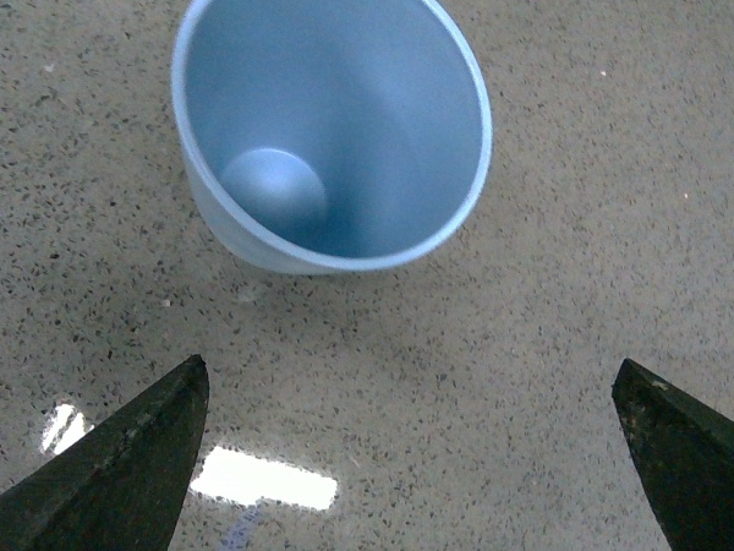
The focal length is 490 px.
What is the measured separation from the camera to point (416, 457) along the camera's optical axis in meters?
0.223

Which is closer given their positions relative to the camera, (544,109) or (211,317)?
(211,317)

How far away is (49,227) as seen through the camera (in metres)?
0.179

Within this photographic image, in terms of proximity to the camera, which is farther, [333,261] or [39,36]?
[39,36]

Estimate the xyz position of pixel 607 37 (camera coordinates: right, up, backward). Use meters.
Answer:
(0.150, 0.149, -0.308)

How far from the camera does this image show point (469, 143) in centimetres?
13.1

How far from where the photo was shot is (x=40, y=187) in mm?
180

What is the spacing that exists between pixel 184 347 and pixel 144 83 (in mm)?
108

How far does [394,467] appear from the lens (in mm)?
219

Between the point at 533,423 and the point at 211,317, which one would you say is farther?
the point at 533,423

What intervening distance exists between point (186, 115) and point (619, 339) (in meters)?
0.263

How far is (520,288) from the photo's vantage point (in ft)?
0.841

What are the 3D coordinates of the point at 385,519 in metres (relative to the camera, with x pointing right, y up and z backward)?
(0.008, -0.109, -0.215)

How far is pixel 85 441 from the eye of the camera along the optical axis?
73 mm

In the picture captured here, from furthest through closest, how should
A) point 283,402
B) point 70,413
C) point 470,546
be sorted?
point 470,546 → point 283,402 → point 70,413

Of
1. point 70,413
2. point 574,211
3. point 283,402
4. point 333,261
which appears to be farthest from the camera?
point 574,211

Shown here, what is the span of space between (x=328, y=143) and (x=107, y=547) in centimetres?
15.9

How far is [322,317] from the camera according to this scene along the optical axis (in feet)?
0.705

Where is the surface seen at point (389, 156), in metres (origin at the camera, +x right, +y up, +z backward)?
(0.008, 0.041, -0.169)

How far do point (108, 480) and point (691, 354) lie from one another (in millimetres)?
332

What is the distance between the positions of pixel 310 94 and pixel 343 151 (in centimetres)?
2.6

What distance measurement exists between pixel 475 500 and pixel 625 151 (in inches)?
8.79

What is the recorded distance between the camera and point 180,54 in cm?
10.2
